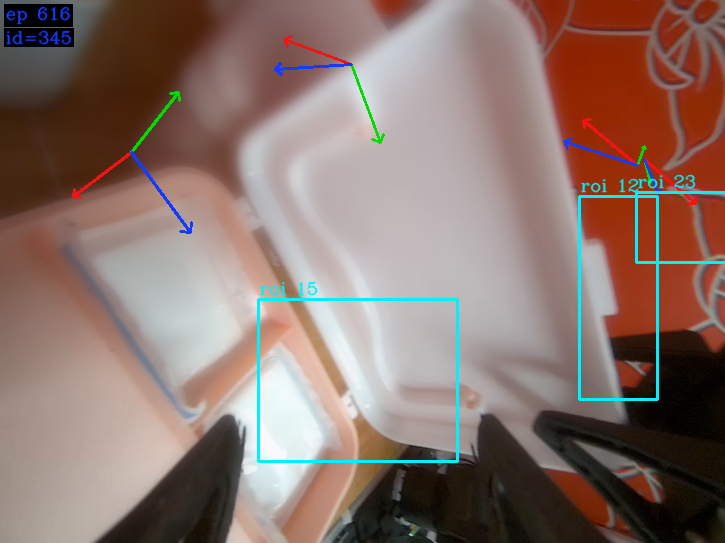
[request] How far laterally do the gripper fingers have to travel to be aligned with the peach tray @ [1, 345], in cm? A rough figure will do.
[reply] left by 14 cm
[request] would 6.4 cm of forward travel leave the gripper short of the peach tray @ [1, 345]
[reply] nope
